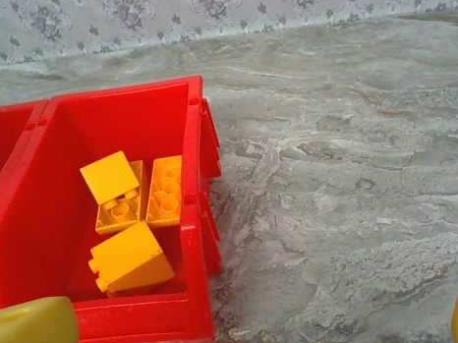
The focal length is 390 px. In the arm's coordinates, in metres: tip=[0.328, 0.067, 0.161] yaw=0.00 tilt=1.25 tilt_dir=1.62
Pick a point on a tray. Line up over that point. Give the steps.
Tray: pixel (93, 320)
Spot straight below the gripper: below the picture
Offset right in the picture ~ -0.107 m
Offset up in the picture ~ 0.049 m
Picture right, in the arm's axes = (cos(yaw), sin(yaw)) = (cos(0.00), sin(0.00)) = (1.000, 0.000)
Picture up, in the arm's axes = (-sin(yaw), cos(yaw)) = (0.000, 1.000)
Move = offset right * picture right + offset up * picture up = -0.107 * (1.000, 0.000) + 0.049 * (0.000, 1.000) = (-0.107, 0.049) m
New position = tip + move = (0.328, 0.067) + (-0.107, 0.049) = (0.221, 0.116) m
Distance to move = sqrt((-0.107)**2 + 0.049**2) = 0.118 m
Lined up to begin with (within 0.02 m)? 0.118 >= 0.02, so no
